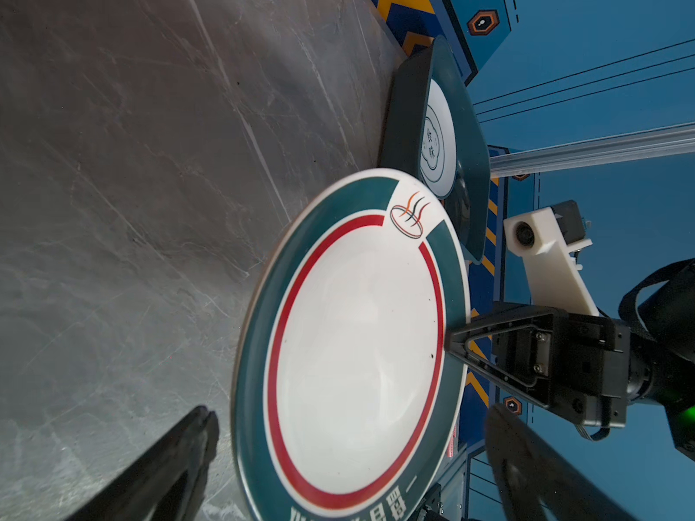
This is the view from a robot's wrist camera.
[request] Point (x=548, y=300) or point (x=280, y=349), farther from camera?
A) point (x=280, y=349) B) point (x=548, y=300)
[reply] B
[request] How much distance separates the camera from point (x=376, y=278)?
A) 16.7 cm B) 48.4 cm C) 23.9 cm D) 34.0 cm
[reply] A
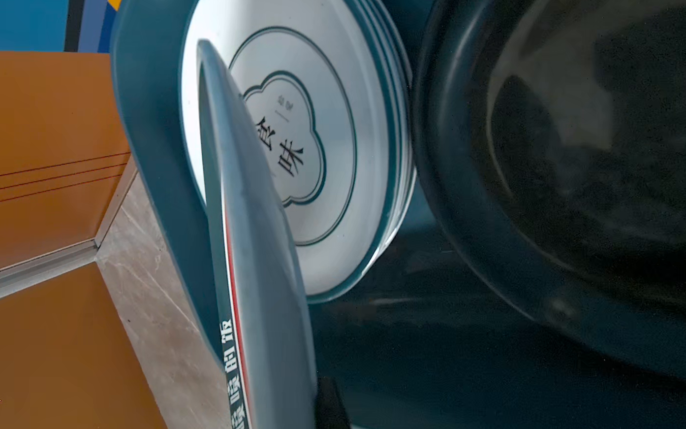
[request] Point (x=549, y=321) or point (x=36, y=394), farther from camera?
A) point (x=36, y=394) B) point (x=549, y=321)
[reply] A
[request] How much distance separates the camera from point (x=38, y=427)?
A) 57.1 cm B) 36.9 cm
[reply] A
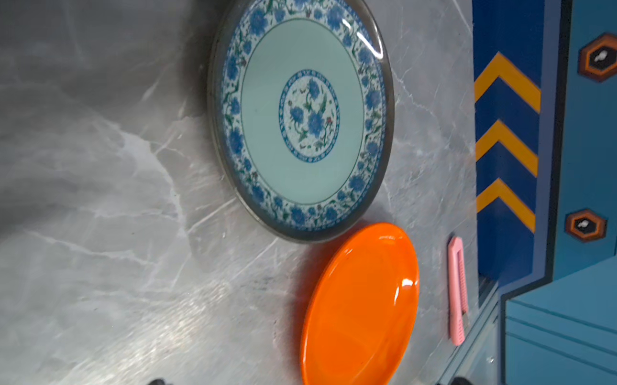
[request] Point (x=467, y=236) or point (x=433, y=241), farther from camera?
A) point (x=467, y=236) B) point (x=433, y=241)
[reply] A
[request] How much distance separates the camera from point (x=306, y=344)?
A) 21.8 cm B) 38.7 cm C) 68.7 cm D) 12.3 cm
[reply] A
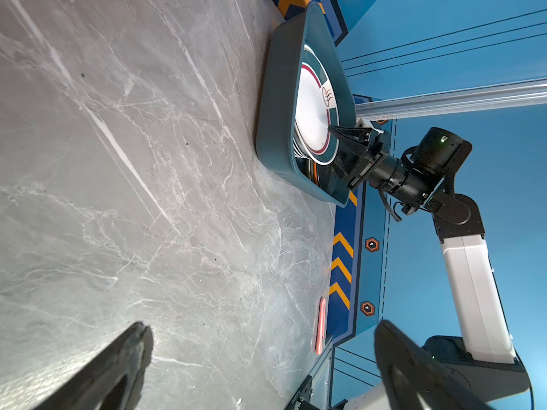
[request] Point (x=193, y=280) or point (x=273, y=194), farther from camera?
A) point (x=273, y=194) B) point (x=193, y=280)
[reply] A
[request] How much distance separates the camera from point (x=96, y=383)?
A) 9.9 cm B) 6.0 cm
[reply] B
